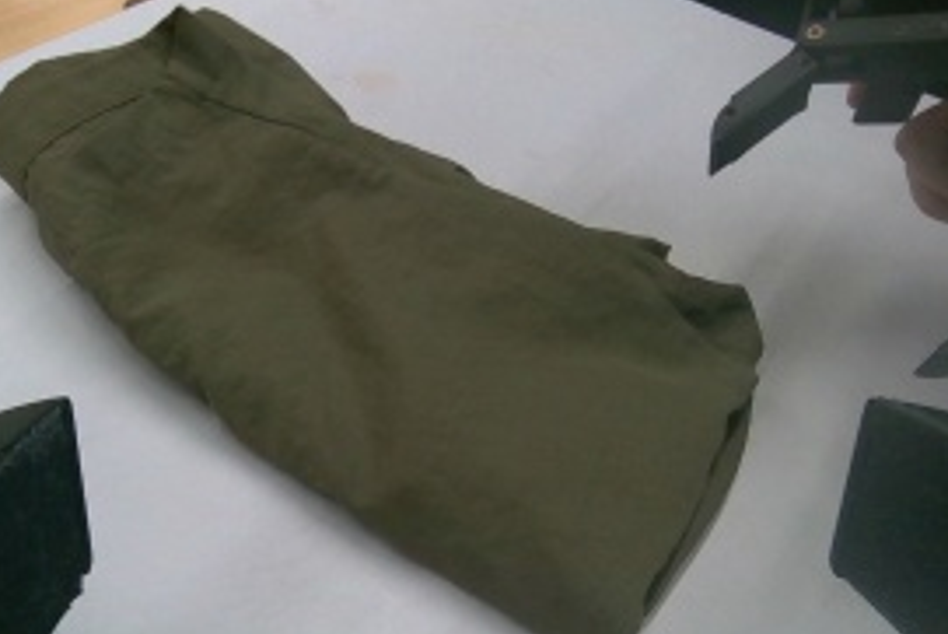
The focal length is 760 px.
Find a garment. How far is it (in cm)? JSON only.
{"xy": [390, 324], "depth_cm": 26.0}
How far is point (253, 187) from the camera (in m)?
0.29
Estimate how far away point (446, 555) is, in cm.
23.4
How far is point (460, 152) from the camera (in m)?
0.38
